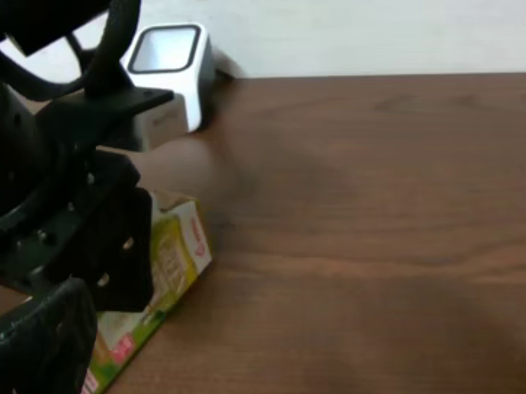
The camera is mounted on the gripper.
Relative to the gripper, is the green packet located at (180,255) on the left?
Yes.
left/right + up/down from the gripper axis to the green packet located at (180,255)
Left: 3.7 in, down: 4.7 in.
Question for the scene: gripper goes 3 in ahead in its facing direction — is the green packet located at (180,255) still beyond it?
Yes.
